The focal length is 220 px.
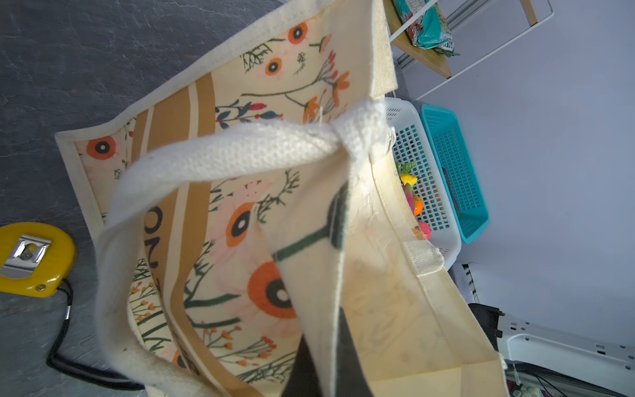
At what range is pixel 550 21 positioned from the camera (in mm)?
573

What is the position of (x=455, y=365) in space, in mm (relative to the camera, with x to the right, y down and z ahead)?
(100, 118, 166)

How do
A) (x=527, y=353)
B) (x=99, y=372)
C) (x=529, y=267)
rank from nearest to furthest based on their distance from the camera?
(x=99, y=372) → (x=527, y=353) → (x=529, y=267)

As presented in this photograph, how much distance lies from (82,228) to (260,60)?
0.250 metres

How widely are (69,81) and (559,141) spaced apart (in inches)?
37.88

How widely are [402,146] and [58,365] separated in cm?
63.0

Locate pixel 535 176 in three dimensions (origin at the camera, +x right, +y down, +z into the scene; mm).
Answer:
(595, -50, 619)

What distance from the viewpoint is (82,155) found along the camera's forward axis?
24.1 cm

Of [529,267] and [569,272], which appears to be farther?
[529,267]

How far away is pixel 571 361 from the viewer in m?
0.353

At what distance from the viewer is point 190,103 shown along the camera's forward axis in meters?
0.164

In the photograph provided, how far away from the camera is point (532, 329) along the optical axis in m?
0.396

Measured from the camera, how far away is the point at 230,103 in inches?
5.98

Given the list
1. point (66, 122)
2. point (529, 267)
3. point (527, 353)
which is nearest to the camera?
point (66, 122)

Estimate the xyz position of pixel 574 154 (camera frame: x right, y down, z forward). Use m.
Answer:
(0.641, -0.099, 0.562)

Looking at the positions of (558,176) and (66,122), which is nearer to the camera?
(66,122)

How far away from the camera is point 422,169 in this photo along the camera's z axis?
0.546m

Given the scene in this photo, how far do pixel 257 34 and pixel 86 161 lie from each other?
0.796ft

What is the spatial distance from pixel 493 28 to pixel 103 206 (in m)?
0.974

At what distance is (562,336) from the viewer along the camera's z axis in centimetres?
37.0

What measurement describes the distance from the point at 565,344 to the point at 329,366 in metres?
0.522

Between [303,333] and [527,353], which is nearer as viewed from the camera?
[303,333]

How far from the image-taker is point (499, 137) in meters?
0.671
